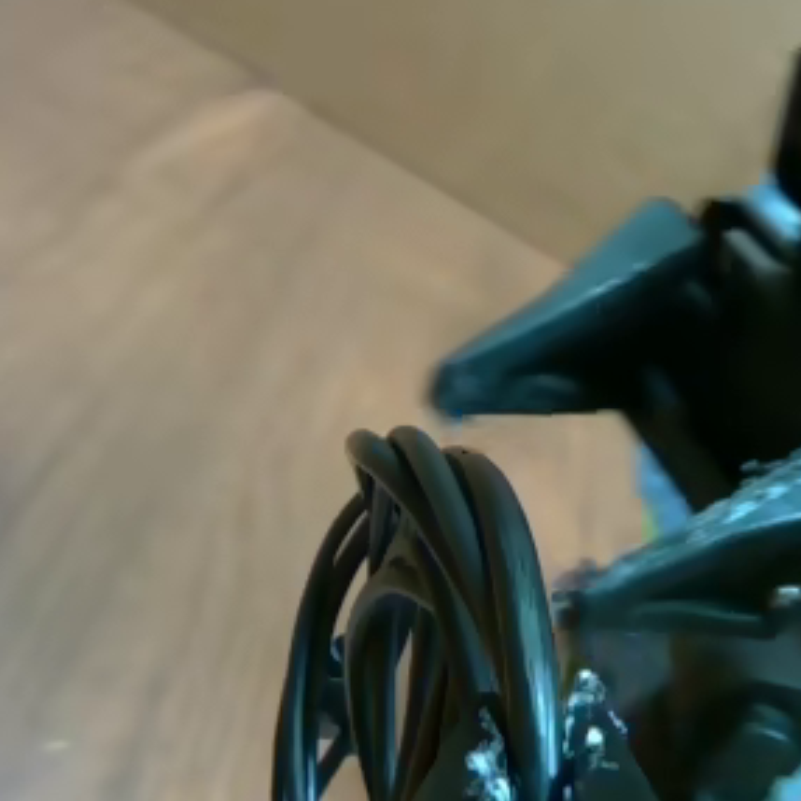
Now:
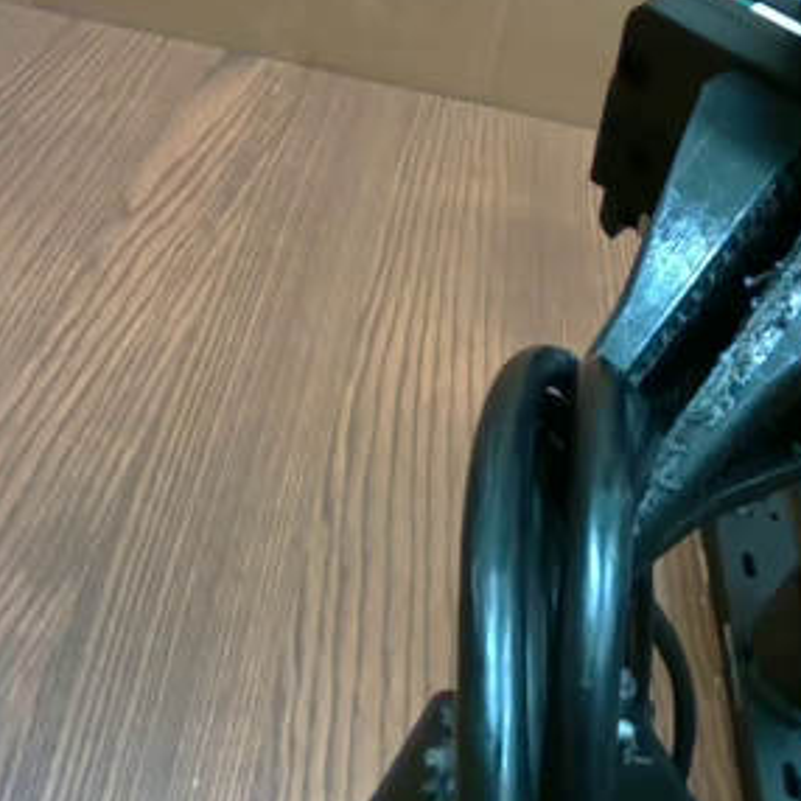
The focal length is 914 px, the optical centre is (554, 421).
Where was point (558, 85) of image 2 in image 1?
[533, 209]
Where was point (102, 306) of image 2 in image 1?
[74, 269]
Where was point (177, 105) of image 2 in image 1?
[189, 107]
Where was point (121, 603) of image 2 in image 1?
[28, 555]
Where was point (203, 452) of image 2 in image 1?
[138, 436]
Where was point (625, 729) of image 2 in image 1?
on the gripper
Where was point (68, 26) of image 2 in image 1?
out of view
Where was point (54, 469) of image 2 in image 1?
out of view
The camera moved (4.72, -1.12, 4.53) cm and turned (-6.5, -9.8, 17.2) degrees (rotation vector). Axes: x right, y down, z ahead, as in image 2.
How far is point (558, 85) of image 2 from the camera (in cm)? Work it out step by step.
In image 1: (533, 209)
Lens distortion: small
With the camera's turn undone = (533, 209) rotated by (6.5, 9.8, -17.2) degrees = (609, 89)
Disparity in x = 609 - 558 = 51 px
Pixels from centre = 609 - 554 = 55 px
Depth = (focal length * move right - pixels from centre * move ahead) / disparity = (914 * 4.72 - 55 * 4.53) / 51 = (4314.08 - 249.15) / 51 = 4064.93 / 51 = 79.7 cm
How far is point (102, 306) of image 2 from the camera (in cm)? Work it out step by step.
In image 1: (74, 269)
Lens distortion: small
With the camera's turn undone = (74, 269) rotated by (6.5, 9.8, -17.2) degrees = (215, 296)
Disparity in x = 215 - 102 = 113 px
Pixels from centre = 215 - 554 = -339 px
Depth = (focal length * move right - pixels from centre * move ahead) / disparity = (914 * 4.72 - (-339) * 4.53) / 113 = (4314.08 - (-1535.67)) / 113 = 5849.75 / 113 = 51.8 cm
